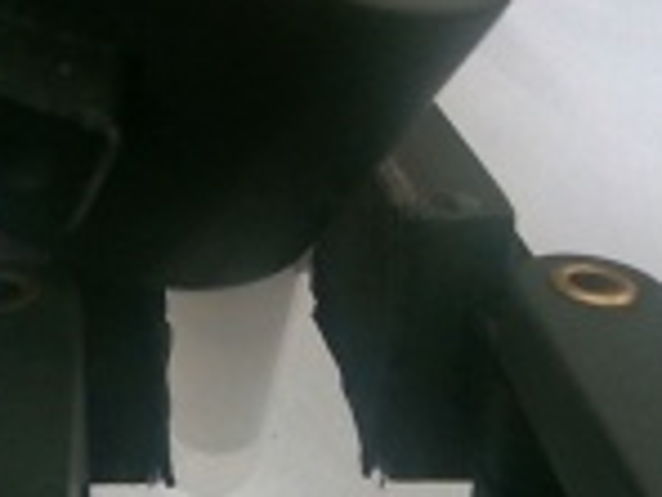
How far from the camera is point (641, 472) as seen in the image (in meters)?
0.069

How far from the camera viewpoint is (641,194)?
23.9cm

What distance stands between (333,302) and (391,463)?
0.018 meters

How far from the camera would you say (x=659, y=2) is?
0.907ft

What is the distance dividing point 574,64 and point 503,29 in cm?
2.0

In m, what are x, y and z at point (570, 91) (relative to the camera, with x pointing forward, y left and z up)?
(0.254, -0.059, 0.040)

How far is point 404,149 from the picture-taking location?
0.101 metres

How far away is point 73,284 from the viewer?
0.280 ft

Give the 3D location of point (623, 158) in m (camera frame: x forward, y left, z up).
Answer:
(0.244, -0.068, 0.022)

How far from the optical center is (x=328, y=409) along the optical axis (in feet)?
0.656

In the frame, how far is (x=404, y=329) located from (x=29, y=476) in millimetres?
40

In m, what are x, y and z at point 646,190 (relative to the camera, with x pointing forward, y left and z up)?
(0.239, -0.071, 0.014)

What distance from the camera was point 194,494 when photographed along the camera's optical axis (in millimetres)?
186

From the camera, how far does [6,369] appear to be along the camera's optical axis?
0.242 feet

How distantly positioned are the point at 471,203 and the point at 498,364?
0.048 feet

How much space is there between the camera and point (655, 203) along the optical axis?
23.7cm
